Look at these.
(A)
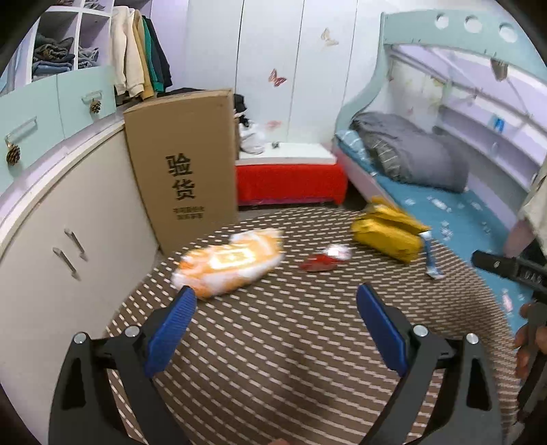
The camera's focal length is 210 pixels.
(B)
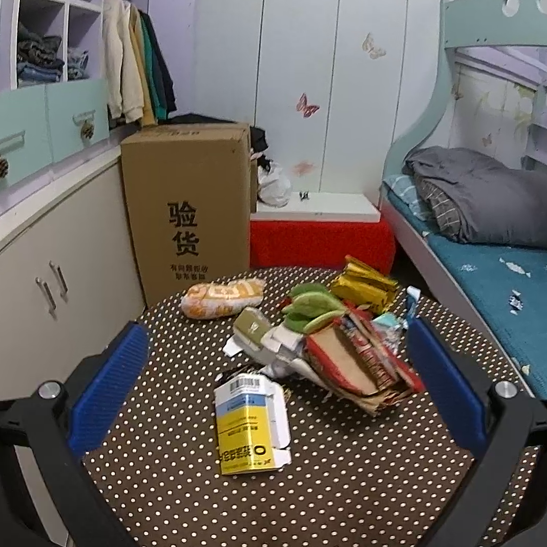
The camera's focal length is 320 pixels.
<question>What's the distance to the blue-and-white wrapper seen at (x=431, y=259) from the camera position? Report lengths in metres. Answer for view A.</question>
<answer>0.241 m</answer>
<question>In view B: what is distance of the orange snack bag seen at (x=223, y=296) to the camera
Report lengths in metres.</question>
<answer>0.417 m</answer>
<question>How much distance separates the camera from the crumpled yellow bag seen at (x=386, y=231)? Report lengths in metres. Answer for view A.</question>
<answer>0.236 m</answer>
